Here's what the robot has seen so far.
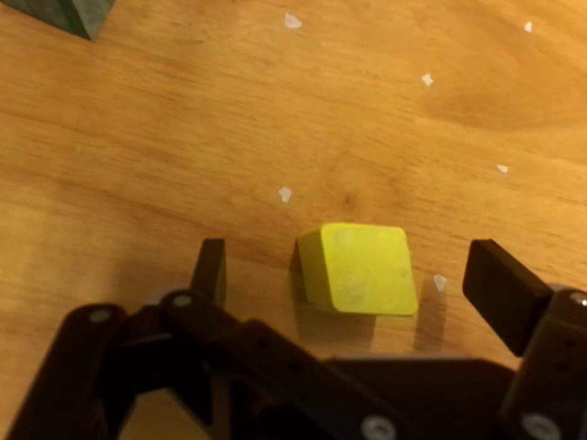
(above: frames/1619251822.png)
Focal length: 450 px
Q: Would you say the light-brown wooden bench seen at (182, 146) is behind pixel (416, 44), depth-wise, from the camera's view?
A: no
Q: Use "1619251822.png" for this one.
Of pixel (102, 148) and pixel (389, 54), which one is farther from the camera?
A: pixel (389, 54)
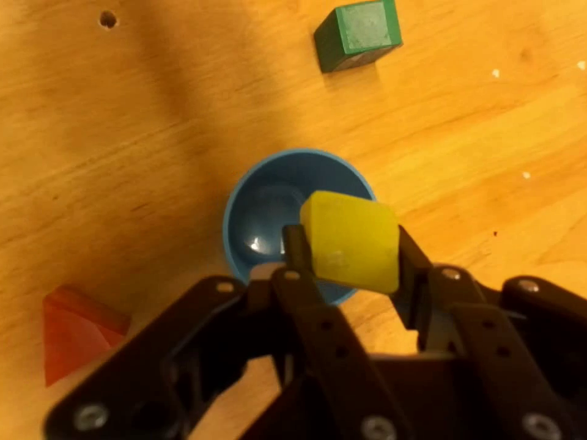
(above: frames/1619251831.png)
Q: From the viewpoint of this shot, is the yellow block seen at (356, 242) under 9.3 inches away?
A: yes
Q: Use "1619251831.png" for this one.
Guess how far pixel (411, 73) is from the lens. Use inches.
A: 12.7 inches
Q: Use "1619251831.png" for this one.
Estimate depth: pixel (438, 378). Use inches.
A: 3.6 inches
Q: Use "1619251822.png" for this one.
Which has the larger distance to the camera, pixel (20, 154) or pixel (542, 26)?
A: pixel (542, 26)
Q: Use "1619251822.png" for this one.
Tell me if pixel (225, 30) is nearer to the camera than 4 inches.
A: no
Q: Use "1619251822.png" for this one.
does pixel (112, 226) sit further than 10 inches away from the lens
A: no
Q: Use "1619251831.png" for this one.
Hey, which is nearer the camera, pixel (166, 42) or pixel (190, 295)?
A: pixel (190, 295)
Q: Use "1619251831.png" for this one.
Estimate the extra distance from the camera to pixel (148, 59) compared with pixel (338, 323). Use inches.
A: 7.2 inches
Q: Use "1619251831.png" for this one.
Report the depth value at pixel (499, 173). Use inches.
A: 13.5 inches
